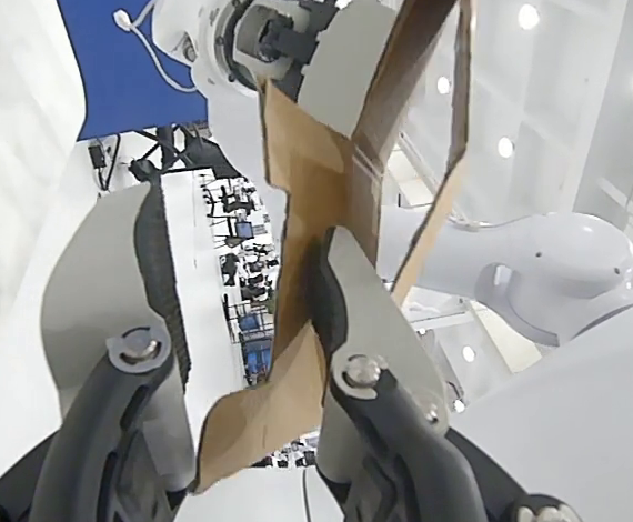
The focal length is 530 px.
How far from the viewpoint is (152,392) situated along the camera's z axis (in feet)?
0.281

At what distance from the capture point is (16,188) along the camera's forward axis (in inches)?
14.50

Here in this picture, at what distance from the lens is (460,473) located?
3.04 inches

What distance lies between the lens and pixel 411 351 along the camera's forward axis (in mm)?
99

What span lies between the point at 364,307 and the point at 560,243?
20.04 inches

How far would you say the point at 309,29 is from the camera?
0.260 meters

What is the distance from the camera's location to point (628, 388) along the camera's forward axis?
39.7cm

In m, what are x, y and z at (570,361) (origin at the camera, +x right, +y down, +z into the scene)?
(0.198, 0.078, 0.438)

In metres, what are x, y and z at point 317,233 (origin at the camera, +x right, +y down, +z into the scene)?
(0.000, -0.007, 0.133)

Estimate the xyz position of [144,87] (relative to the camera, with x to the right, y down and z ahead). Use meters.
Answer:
(-0.385, -0.393, 1.152)

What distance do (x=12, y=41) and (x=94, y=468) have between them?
1.441 ft

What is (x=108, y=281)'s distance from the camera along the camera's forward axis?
0.101 metres

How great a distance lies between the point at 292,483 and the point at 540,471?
0.177 meters

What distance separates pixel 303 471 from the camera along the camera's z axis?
1.427 ft

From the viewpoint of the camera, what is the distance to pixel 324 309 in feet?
0.369
